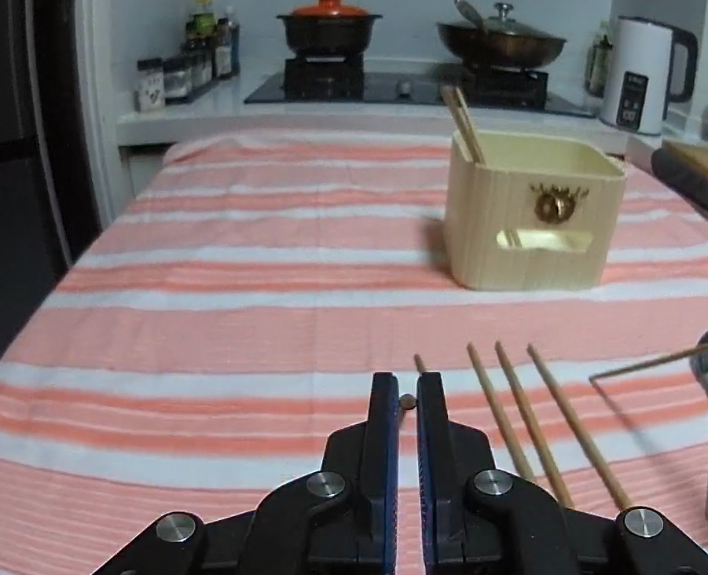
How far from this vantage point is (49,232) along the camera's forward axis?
887mm

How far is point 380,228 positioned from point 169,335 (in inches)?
10.92

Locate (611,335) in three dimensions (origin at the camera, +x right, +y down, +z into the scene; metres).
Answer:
(0.229, 0.046, 0.390)

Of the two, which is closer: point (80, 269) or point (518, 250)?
point (518, 250)

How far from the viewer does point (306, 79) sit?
3.350ft

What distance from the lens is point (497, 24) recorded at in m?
0.96

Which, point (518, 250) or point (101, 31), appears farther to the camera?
point (101, 31)

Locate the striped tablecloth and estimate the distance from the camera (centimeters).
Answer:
(250, 294), 44.7 centimeters

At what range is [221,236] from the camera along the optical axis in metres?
0.54

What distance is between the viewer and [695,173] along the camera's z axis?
0.62 m

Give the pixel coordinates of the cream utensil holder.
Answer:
(533,216)

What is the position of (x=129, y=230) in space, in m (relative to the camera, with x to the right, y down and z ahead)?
(-0.283, -0.068, 0.561)

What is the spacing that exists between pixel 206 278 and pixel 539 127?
67.9 cm

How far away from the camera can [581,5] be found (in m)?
1.18

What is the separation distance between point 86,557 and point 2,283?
3.383 ft

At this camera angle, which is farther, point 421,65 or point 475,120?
point 421,65

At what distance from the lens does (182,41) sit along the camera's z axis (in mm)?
1121

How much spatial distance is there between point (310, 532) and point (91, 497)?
260 millimetres

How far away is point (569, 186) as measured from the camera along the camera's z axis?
393mm
